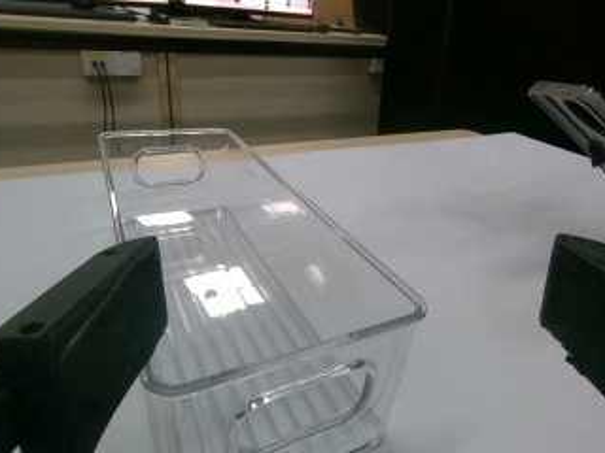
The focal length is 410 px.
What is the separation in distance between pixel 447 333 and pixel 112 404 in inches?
8.46

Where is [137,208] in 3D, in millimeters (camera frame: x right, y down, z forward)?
(-136, -15, 340)

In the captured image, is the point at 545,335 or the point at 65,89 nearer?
the point at 545,335

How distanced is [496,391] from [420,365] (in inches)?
1.56

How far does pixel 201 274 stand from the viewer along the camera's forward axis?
0.923ft

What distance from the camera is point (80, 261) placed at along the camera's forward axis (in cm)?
29.2

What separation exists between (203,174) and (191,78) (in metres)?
1.299

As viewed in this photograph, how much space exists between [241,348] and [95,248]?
154 millimetres

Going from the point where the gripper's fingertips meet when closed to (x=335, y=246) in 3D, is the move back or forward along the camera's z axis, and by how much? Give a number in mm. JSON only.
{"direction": "forward", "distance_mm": 86}

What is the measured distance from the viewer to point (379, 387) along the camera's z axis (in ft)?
0.505

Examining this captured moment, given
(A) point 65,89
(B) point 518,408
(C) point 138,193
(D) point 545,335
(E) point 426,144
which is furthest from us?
(A) point 65,89

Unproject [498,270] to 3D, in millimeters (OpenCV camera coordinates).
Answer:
(152, 34, 313)

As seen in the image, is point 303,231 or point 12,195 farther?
point 12,195

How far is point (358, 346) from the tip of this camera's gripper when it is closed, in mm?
40

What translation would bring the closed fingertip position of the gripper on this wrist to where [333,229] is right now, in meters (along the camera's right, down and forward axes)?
(0.003, -0.006, 0.085)

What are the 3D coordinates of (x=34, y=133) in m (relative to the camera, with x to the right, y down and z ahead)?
(-0.843, -0.295, 1.304)

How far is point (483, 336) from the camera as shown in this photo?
246 millimetres

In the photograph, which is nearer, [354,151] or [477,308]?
[477,308]

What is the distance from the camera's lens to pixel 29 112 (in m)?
1.272

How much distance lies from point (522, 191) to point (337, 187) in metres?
0.220

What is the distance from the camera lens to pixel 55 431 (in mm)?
62

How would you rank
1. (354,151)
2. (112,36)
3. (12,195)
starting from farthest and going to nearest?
(112,36) > (354,151) > (12,195)

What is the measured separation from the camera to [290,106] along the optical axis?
5.790ft

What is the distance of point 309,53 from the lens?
127.2cm

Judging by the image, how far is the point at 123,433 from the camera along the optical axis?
182 mm

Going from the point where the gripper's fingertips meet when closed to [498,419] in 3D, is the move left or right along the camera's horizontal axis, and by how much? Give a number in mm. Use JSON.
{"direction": "right", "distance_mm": 82}

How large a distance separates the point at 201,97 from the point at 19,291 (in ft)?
4.625
